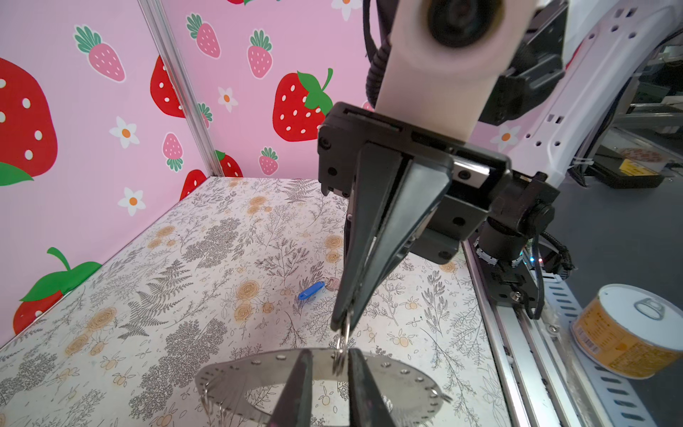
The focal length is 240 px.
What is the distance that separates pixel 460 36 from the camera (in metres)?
0.074

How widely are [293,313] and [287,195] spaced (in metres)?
0.337

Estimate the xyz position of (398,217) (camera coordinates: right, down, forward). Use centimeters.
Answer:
(3.0, -0.2, 10.6)

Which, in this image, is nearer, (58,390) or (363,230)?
(363,230)

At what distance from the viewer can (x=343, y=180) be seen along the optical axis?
0.151m

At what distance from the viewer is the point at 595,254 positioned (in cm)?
40.3

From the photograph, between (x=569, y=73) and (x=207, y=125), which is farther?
(x=207, y=125)

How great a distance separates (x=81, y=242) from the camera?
486 millimetres

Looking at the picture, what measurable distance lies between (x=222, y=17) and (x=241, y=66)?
9.6 centimetres

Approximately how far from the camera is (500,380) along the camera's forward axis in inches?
11.32

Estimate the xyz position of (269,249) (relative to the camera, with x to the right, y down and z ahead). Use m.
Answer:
(-0.127, 0.050, 0.486)

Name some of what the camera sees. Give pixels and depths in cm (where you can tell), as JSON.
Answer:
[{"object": "keyring", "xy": [254, 369]}, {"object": "tin can", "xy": [624, 333]}, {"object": "small wire ring", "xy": [342, 349]}, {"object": "keys", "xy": [312, 289], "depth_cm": 39.3}]

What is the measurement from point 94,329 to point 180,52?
0.638 metres

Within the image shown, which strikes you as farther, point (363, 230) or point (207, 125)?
point (207, 125)

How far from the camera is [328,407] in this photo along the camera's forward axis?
27.4cm

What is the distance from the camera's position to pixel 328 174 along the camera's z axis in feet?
0.507

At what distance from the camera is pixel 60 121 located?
0.447 metres

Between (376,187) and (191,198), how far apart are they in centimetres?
70.1
